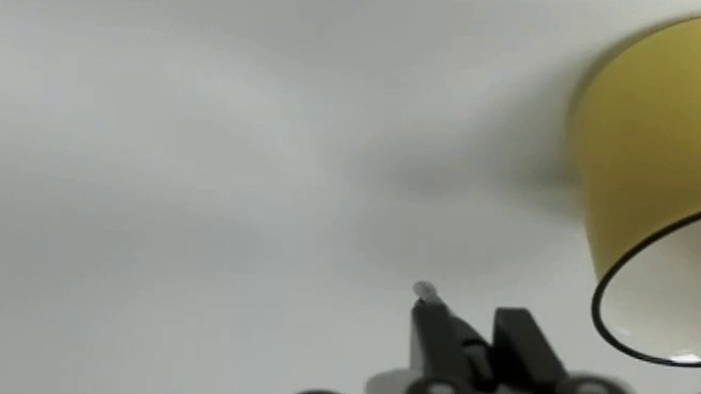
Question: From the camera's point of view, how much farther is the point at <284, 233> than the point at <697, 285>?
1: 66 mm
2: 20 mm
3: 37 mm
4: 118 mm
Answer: 1

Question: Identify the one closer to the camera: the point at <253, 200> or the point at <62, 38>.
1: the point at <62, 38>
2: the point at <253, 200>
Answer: 1

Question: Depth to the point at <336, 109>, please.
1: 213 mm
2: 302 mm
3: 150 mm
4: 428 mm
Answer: 2

